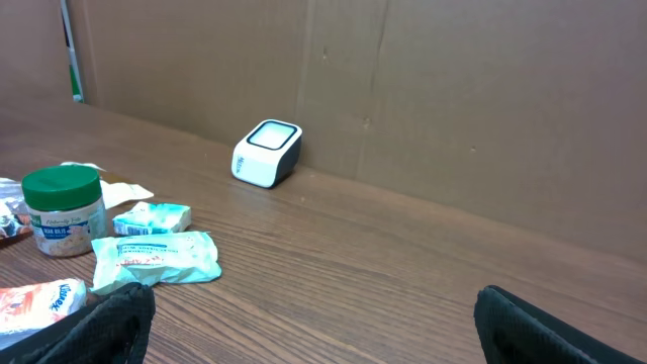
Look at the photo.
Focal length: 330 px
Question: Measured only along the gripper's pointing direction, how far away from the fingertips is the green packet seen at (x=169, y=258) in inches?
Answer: 8.0 inches

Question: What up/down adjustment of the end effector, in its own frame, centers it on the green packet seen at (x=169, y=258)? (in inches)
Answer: 5.7 inches down

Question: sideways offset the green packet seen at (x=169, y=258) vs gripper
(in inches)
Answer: 6.3 inches left

